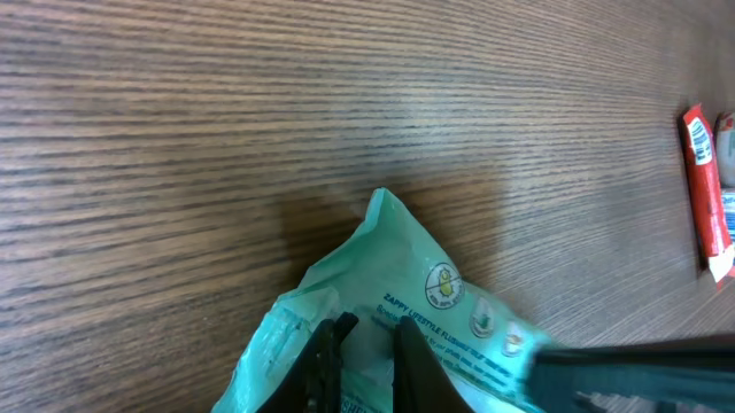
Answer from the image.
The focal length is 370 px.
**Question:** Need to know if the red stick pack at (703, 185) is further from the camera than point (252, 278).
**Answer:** Yep.

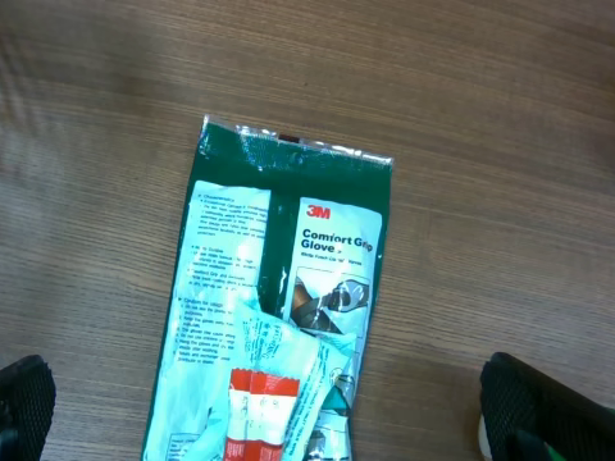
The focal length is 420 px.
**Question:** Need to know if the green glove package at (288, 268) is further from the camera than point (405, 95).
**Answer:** Nope.

